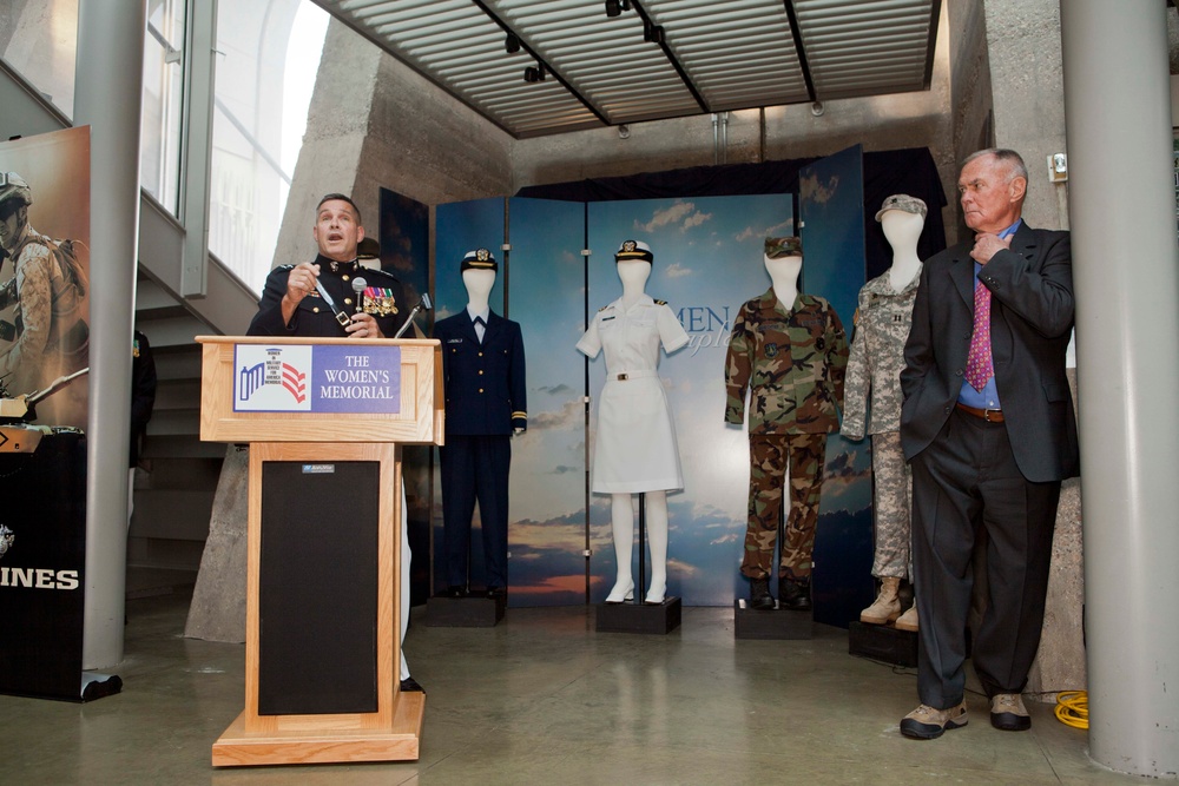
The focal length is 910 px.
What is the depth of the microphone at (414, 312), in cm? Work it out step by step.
Edges: (428, 294), (396, 339)
True size across the line of sight ~ 16.5 cm
Apparent size = sqrt((428 - 396)**2 + (339 - 294)**2) = 55 px
Depth = focal length * true size / apparent size = 910 * 16.5 / 55 = 273.0 cm
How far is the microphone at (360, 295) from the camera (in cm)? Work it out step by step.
Edges: (357, 276), (362, 312)
True size across the line of sight ~ 11.5 cm
Apparent size = sqrt((362 - 357)**2 + (312 - 276)**2) = 36 px
Depth = focal length * true size / apparent size = 910 * 11.5 / 36 = 290.7 cm
